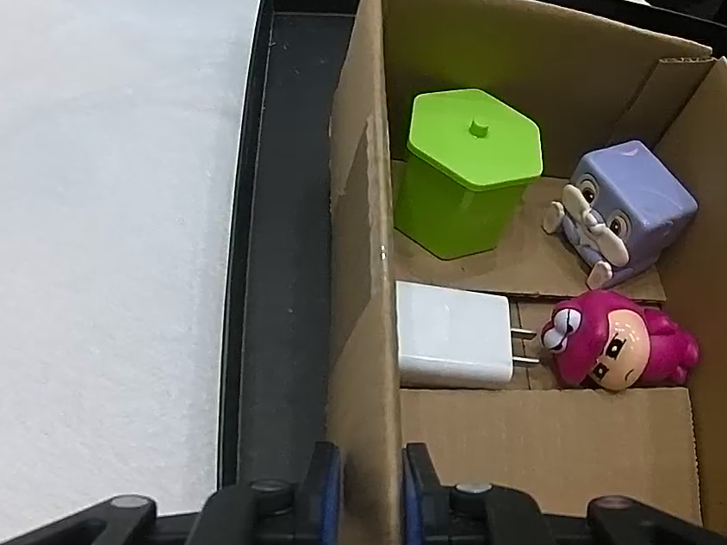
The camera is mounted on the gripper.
What is the distance between the camera and the white charger plug?
237 millimetres.
How much jaw opening does the green hexagonal container require?
47 millimetres.
If you measured the green hexagonal container with a tape, what would you get along its longest side?
71 millimetres.
Tell me how far into the scene the black tray at [290, 295] sits, measured from the camera.
266 millimetres.
